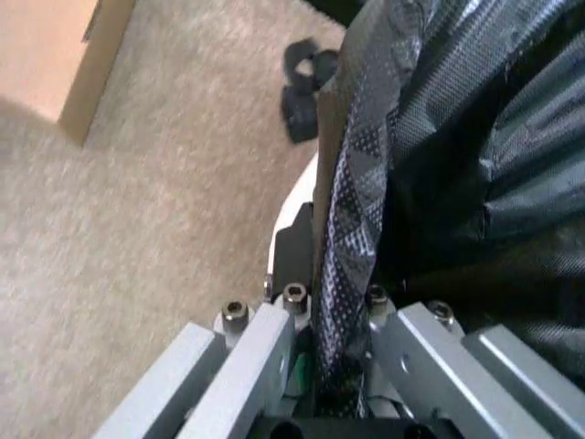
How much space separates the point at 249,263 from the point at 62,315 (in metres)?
0.191

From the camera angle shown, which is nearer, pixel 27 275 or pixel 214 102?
pixel 27 275

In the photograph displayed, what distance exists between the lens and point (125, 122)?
1.087 ft

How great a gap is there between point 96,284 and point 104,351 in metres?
0.051

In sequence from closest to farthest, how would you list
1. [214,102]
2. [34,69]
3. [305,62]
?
[34,69]
[214,102]
[305,62]

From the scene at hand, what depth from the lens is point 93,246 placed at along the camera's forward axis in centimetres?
30.4

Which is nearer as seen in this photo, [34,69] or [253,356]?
[253,356]

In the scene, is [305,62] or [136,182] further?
[305,62]

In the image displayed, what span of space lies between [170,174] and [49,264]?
0.440 ft

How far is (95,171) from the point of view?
313 mm

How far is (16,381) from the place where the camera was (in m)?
0.269

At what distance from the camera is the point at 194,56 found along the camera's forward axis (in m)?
0.370

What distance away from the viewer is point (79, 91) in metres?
0.280

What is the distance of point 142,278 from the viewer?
1.038 ft

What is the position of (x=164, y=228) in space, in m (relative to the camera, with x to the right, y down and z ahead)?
(-0.143, 0.007, 0.331)

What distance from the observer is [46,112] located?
0.841 feet

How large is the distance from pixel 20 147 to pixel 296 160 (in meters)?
0.299

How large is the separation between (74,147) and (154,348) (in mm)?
181

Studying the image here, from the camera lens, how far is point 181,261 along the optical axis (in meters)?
0.333

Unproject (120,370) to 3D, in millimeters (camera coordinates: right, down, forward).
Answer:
(-175, 115, 298)

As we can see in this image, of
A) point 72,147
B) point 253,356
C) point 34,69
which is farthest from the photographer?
point 72,147

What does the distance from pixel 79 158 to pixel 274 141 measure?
22.2 cm

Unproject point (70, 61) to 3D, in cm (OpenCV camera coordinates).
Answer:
(-20.4, -11.0, 26.9)
